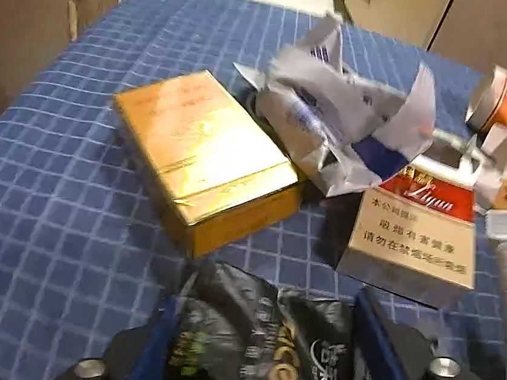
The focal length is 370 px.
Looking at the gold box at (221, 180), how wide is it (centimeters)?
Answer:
That'd be about 5.5 centimeters.
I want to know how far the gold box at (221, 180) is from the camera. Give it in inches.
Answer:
The gold box at (221, 180) sits about 5.6 inches away.
